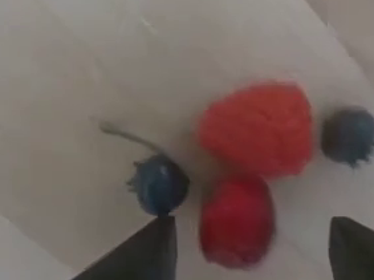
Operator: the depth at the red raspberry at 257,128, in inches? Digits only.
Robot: 3.8
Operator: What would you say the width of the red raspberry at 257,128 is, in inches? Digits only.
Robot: 1.1
